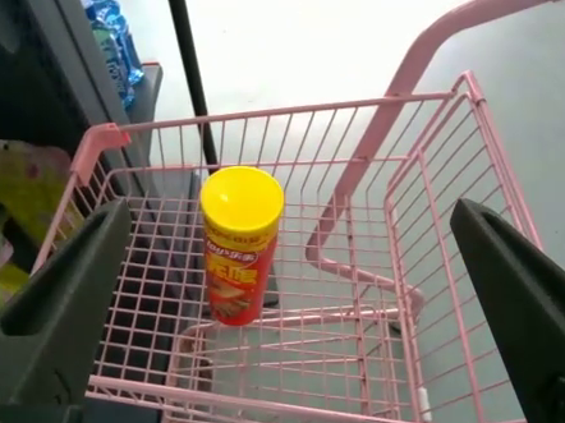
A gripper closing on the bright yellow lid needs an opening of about 7 cm.
